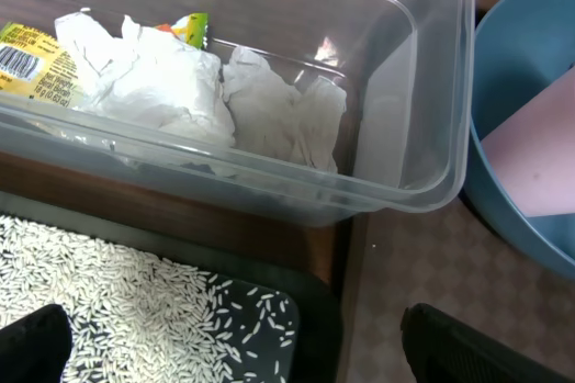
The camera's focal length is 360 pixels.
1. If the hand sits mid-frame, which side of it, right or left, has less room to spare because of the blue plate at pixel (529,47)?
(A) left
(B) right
B
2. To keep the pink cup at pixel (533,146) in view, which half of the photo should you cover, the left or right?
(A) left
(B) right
A
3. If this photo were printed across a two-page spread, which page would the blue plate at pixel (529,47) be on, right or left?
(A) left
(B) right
B
